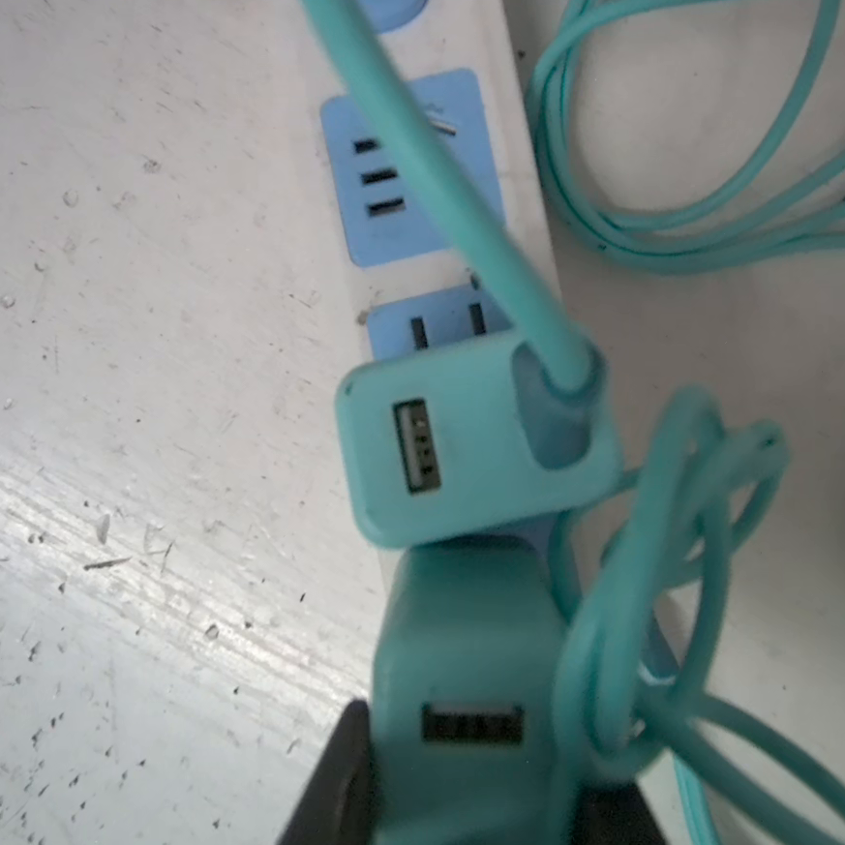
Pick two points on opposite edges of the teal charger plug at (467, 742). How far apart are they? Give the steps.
True size ≈ 1.9 cm
Edge pixels: (373, 740), (554, 745)
Size in pixels = √((554 − 373)² + (745 − 740)²) = 181 px
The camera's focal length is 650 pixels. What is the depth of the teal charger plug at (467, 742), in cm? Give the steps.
Depth = focal length × true size ÷ size in pixels = 650 × 1.9 ÷ 181 = 6.8 cm
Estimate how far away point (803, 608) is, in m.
0.172
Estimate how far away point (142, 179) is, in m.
0.164
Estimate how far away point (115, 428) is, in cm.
16.5
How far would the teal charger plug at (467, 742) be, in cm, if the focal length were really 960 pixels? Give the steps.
Depth = focal length × true size ÷ size in pixels = 960 × 1.9 ÷ 181 = 10.1 cm
